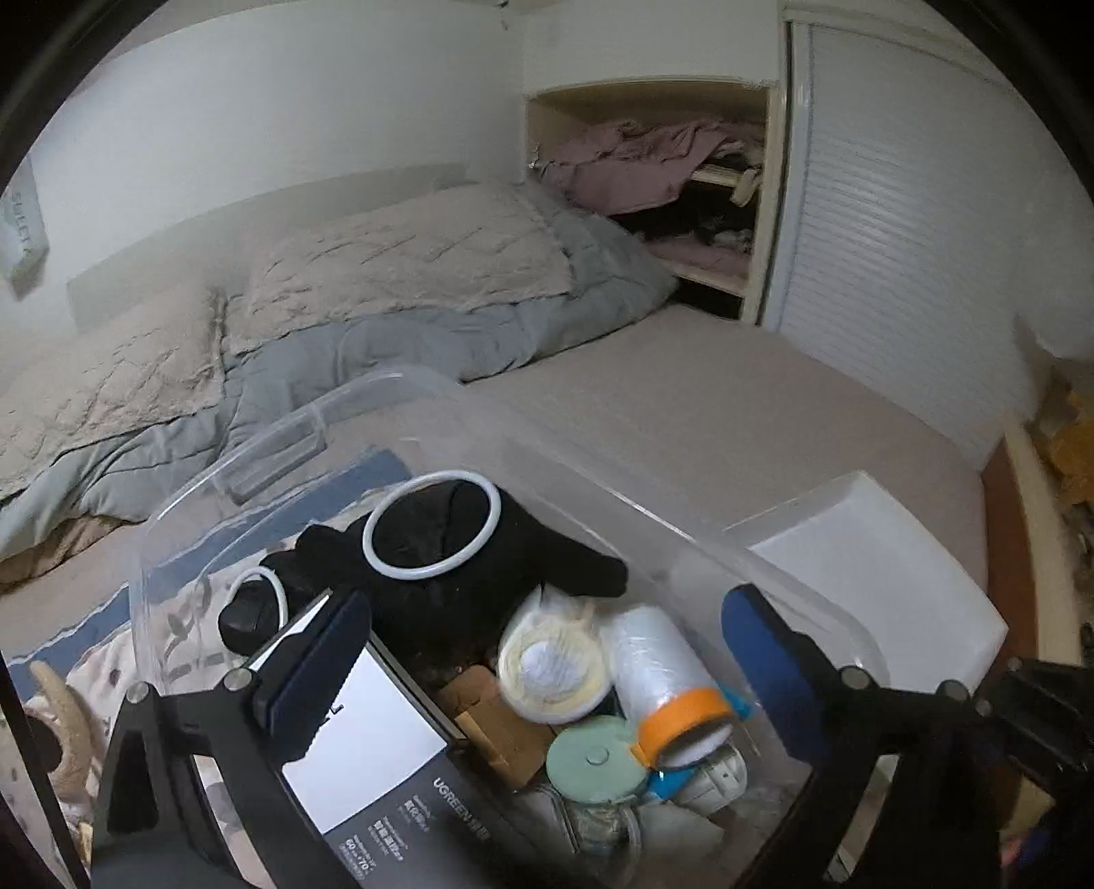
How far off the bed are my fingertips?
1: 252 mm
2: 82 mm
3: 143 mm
1
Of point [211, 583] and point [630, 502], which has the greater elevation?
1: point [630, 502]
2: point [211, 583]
1
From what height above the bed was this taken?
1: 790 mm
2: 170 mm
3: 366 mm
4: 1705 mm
3
